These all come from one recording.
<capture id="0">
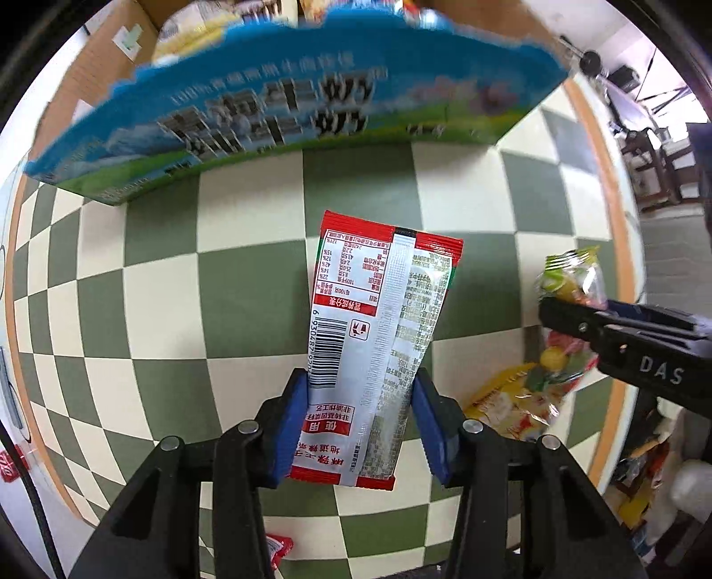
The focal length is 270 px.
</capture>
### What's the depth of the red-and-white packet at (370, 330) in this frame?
0.115 m.

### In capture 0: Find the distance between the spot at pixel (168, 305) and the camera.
0.182 m.

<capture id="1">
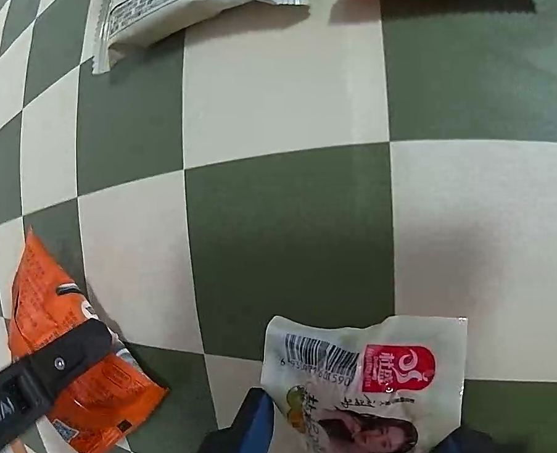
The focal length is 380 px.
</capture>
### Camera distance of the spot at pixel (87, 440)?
0.140 m.

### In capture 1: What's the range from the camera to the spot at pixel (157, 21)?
0.128 m.

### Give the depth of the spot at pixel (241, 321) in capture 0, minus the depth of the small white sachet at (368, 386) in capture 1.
0.105 m.

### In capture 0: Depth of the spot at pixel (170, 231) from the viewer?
0.178 m.

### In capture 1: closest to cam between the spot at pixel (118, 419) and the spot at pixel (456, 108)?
The spot at pixel (456, 108).

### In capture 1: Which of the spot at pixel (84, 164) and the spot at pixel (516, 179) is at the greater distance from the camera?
The spot at pixel (84, 164).

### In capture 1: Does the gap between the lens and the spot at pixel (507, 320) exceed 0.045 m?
Yes.

